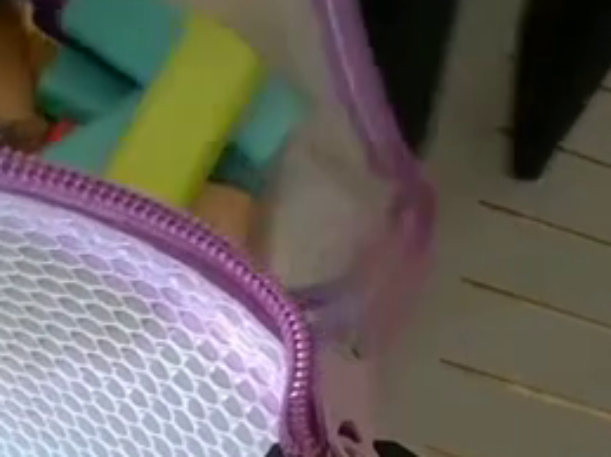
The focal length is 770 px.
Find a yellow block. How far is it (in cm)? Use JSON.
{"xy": [206, 83], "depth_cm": 24.5}
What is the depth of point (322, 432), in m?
0.101
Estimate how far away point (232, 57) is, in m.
0.246
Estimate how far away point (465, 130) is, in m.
0.302
